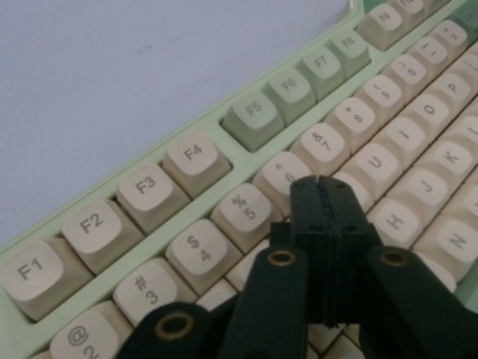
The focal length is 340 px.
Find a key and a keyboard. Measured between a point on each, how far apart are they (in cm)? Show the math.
Key: pixel (44, 274), depth: about 9.4 cm
Keyboard: pixel (435, 104), depth: about 14.1 cm
Difference in the image plane: about 14.4 cm
Depth difference = 14.1 - 9.4 = 4.7 cm
Distance = sqrt(difference in the image plane^2 + depth difference^2) = sqrt(14.4^2 + 4.7^2) = 15.1 cm
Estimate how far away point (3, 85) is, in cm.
18.1
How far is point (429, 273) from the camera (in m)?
0.064
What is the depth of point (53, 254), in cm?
9.6
